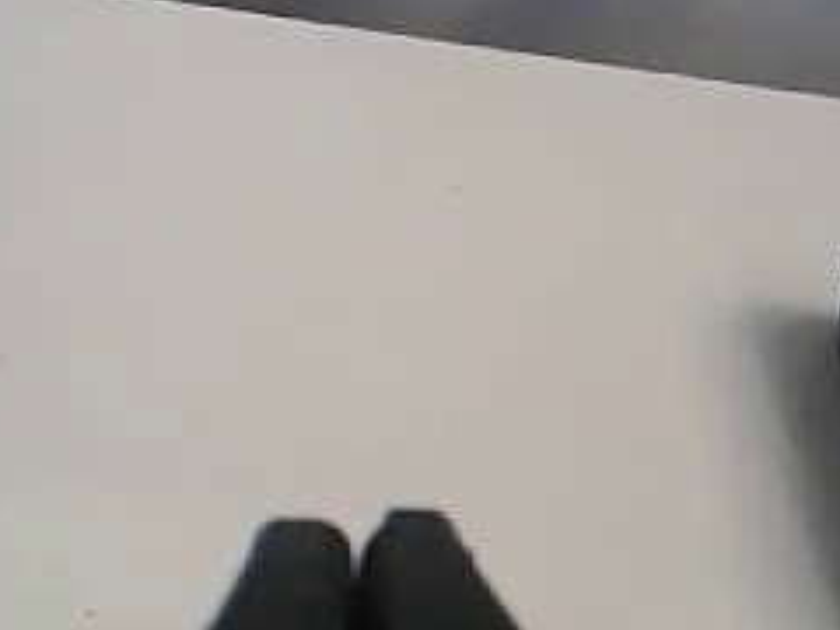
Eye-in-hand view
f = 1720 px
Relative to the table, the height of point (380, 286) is 0.0 centimeters.
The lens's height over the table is 27.6 centimeters.
